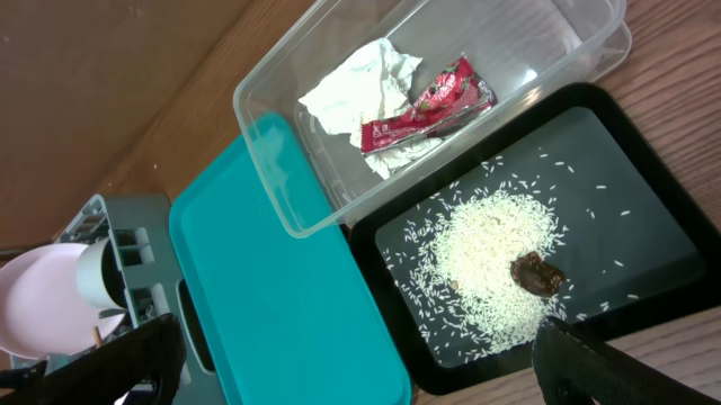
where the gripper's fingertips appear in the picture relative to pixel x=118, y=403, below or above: above
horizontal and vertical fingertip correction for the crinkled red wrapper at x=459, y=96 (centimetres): right 9.5 / up 1.7
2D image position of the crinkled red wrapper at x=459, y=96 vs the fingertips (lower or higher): higher
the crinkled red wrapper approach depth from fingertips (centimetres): 28.9
